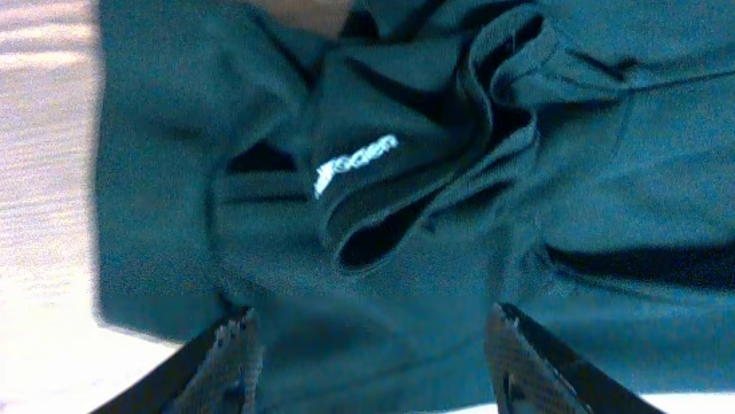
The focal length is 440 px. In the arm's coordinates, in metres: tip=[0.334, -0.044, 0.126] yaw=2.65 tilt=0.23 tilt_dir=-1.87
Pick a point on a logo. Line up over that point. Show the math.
Logo: at (339, 165)
Going straight down, the gripper lands at: (380, 220)
Offset right in the picture ≈ -0.017 m
Offset up in the picture ≈ 0.017 m
Picture right, in the arm's axes = (cos(yaw), sin(yaw)) = (cos(2.65), sin(2.65)) = (-0.882, 0.472)
Picture up, in the arm's axes = (-sin(yaw), cos(yaw)) = (-0.472, -0.882)
Move = offset right × picture right + offset up × picture up = -0.017 × (-0.882, 0.472) + 0.017 × (-0.472, -0.882) = (0.007, -0.023) m
New position = tip + move = (0.334, -0.044) + (0.007, -0.023) = (0.341, -0.067) m
Length of the move = √(0.007² + (-0.023)²) = 0.024 m
Lined up already (within 0.02 m)? 0.024 ≥ 0.02, so no
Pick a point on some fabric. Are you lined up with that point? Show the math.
Fabric: at (521, 148)
Going straight down, the gripper lands at: (380, 220)
Offset right in the picture ≈ 0.056 m
Offset up in the picture ≈ 0.025 m
Picture right, in the arm's axes = (cos(yaw), sin(yaw)) = (cos(2.65), sin(2.65)) = (-0.882, 0.472)
Picture up, in the arm's axes = (-sin(yaw), cos(yaw)) = (-0.472, -0.882)
Move = offset right × picture right + offset up × picture up = 0.056 × (-0.882, 0.472) + 0.025 × (-0.472, -0.882) = (-0.061, 0.004) m
New position = tip + move = (0.334, -0.044) + (-0.061, 0.004) = (0.273, -0.040) m
Length of the move = √((-0.061)² + 0.004²) = 0.061 m
Lined up (within 0.02 m)? 0.061 ≥ 0.02, so no
